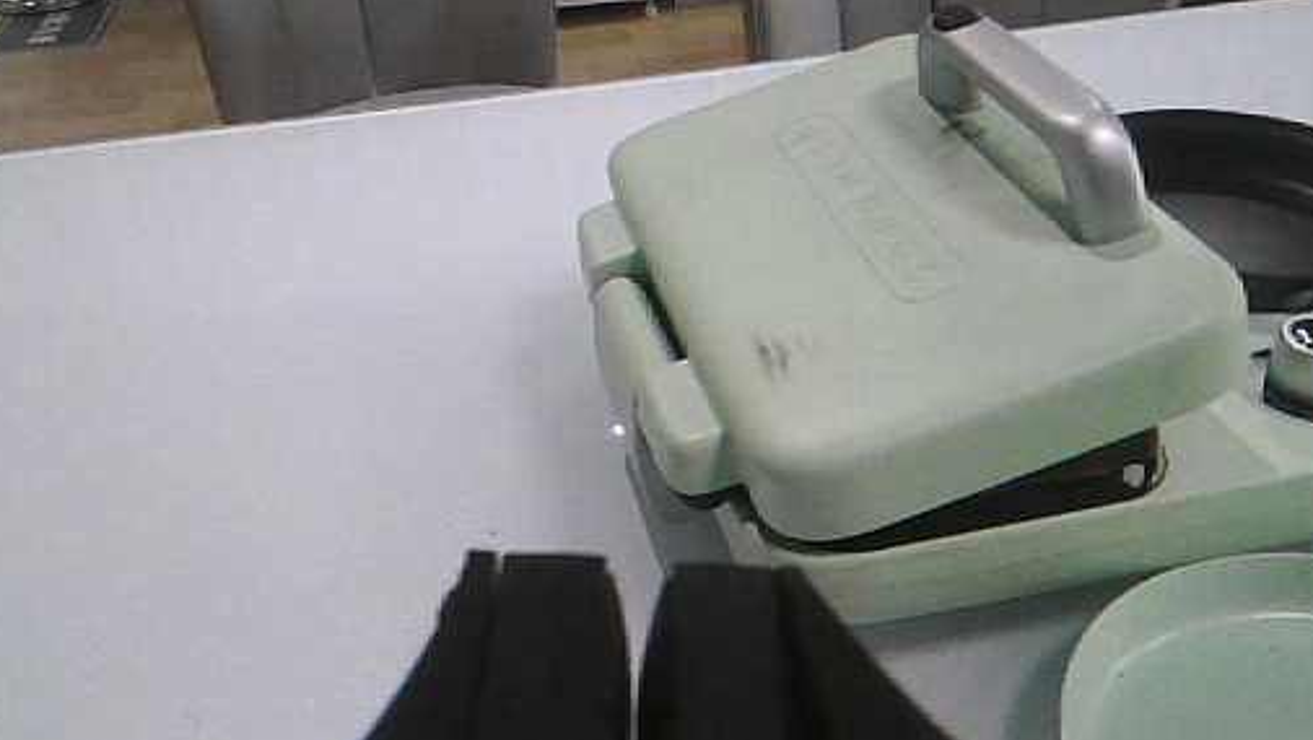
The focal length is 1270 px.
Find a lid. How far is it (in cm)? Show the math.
Location: (880, 305)
Endpoints: (612, 391), (1140, 181)
Size in the image = √((1140 − 612)² + (391 − 181)²) = 568 px
Actual size ≈ 19.6 cm
Distance from the camera = focal length × actual size ÷ size in the image = 1270 × 19.6 ÷ 568 = 43.8 cm
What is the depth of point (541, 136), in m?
0.834
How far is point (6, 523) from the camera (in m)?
0.522
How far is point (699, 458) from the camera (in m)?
0.410
